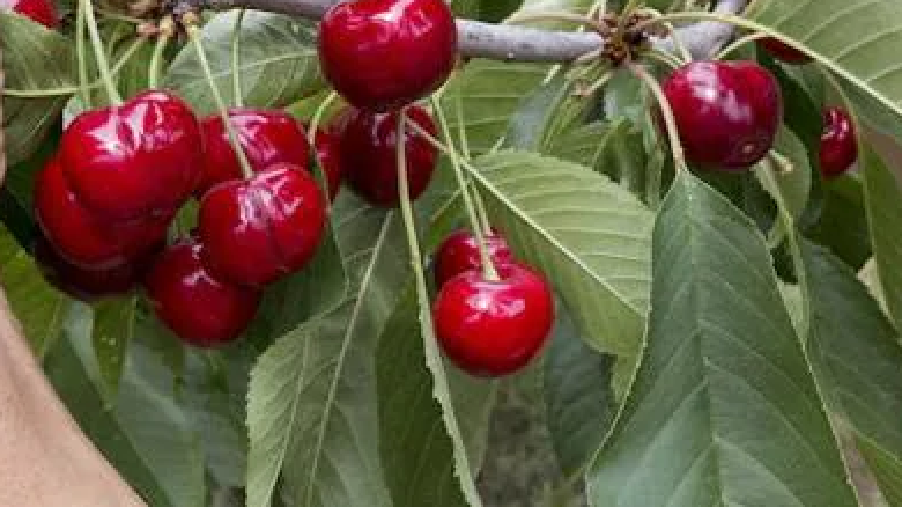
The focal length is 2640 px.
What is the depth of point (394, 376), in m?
0.525
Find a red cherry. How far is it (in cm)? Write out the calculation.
Pixel: (135, 156)
Edge pixels: (65, 174), (202, 137)
Size in pixels = sqrt((202 - 65)^2 + (174 - 137)^2) = 142 px
Actual size: about 2.4 cm
Distance = focal length * actual size / size in pixels = 2640 * 2.4 / 142 = 44.6 cm
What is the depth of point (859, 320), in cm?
60.0
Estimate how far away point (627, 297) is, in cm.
50.9
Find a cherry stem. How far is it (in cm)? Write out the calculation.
Pixel: (466, 195)
Edge pixels: (435, 100), (493, 278)
Size in pixels = sqrt((493 - 435)^2 + (278 - 100)^2) = 187 px
Actual size: about 3.7 cm
Distance = focal length * actual size / size in pixels = 2640 * 3.7 / 187 = 52.2 cm
